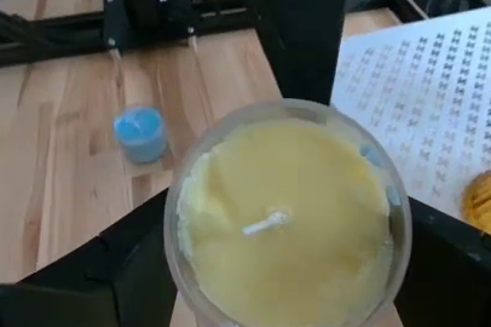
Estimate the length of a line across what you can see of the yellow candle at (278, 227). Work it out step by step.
Real span ≈ 4.3 cm
Opposite edges: (179, 242), (387, 212)
Span in pixels = √((387 − 179)² + (242 − 212)²) = 210 px
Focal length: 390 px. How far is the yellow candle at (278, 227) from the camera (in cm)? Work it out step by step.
Distance from the camera = focal length × real span ÷ span in pixels = 390 × 4.3 ÷ 210 = 8.0 cm
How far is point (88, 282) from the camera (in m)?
0.057
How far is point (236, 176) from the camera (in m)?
0.082
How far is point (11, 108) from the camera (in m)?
0.475
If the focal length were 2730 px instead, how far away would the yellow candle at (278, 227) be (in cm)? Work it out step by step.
Distance from the camera = focal length × real span ÷ span in pixels = 2730 × 4.3 ÷ 210 = 55.9 cm
